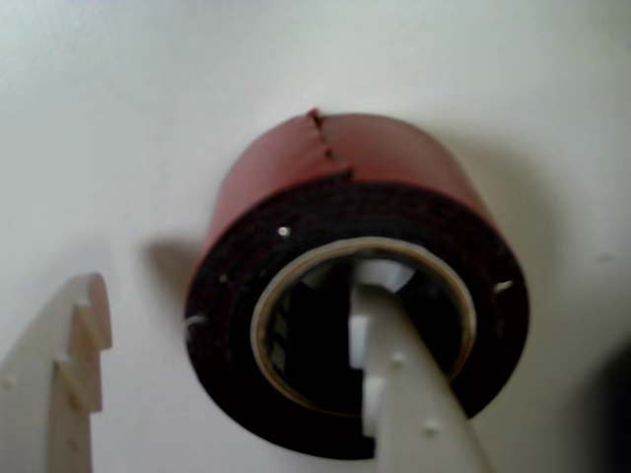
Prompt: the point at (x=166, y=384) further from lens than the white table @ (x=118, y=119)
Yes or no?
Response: yes

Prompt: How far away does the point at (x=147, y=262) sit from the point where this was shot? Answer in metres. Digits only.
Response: 0.132

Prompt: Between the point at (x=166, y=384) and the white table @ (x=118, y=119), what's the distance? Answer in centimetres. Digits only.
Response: 15.0

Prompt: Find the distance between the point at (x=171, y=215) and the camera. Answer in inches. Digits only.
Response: 5.0

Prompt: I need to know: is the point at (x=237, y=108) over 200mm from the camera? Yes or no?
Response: no

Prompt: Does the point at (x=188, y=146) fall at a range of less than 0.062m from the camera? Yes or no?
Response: no

